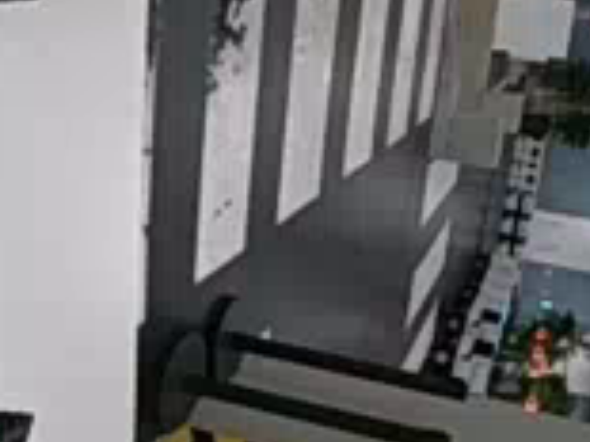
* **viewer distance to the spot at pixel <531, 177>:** 46 ft
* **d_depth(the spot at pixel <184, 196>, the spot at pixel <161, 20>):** 1 ft
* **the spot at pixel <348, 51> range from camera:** 13 ft
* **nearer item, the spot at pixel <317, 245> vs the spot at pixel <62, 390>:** the spot at pixel <62, 390>
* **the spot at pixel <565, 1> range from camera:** 27 ft
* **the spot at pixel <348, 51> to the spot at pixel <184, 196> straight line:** 5 ft
